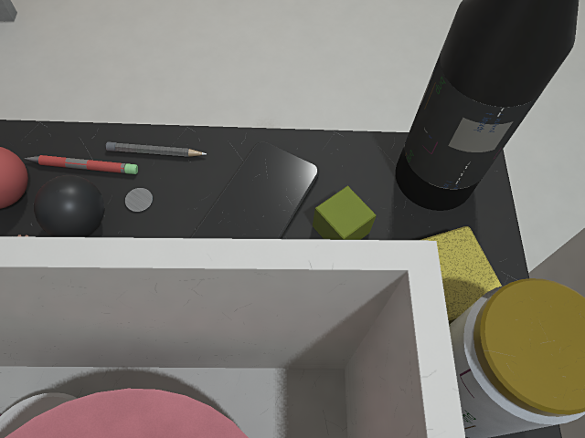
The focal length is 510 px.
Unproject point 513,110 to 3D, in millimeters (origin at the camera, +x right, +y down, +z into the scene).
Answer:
(151, -74, 354)

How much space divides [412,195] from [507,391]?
0.230m

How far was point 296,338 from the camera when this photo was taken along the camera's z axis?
321mm

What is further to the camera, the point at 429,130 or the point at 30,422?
the point at 429,130

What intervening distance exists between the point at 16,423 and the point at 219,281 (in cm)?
24.8

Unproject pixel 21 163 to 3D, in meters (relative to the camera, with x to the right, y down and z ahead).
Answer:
(-0.243, -0.050, 0.451)

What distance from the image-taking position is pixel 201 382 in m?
0.401

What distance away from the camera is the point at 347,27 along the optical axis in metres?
1.725

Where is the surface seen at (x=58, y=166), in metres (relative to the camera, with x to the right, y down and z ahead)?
(-0.226, -0.051, 0.486)

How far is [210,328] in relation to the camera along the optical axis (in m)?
0.299

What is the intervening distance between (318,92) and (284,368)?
4.249ft

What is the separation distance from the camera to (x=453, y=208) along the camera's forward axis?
48.4cm

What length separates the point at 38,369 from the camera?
40.1cm

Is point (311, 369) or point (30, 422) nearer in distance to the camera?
point (30, 422)

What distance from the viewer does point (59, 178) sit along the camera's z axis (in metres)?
0.425

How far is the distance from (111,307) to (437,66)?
0.276 m

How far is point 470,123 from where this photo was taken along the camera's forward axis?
0.370m

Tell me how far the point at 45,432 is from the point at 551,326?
0.297 m

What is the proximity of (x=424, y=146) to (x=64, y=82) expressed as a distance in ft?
4.816

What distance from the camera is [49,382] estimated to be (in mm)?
397
